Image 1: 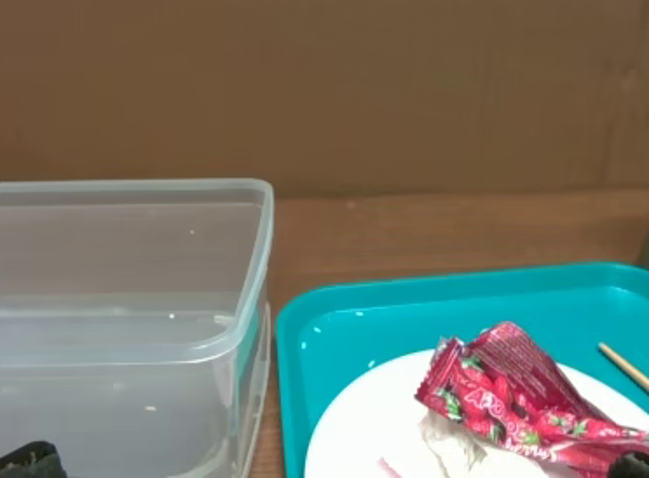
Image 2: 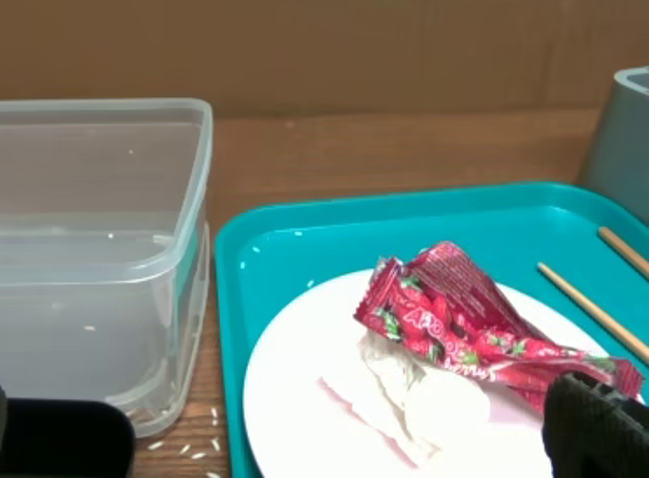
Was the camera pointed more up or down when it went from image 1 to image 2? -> Down.
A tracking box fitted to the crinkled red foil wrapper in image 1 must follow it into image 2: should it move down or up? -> Up.
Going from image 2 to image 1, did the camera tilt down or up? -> Up.
